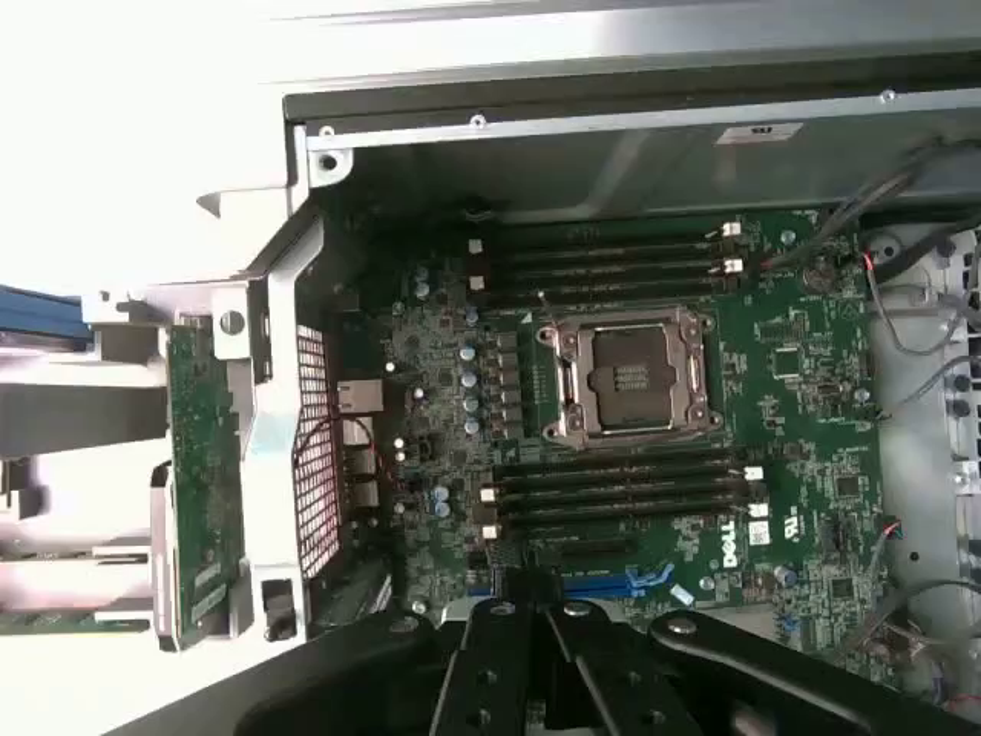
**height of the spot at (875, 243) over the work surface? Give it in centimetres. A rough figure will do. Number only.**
0

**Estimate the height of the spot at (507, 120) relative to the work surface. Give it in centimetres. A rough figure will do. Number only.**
16

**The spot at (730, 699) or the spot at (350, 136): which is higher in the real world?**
spot at (730, 699)

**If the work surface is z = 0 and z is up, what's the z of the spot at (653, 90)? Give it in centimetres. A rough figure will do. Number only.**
16

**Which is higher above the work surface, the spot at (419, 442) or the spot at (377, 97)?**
spot at (377, 97)

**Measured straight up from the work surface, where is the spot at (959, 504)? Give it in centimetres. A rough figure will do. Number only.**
0

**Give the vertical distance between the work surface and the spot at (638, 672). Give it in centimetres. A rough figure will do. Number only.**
27

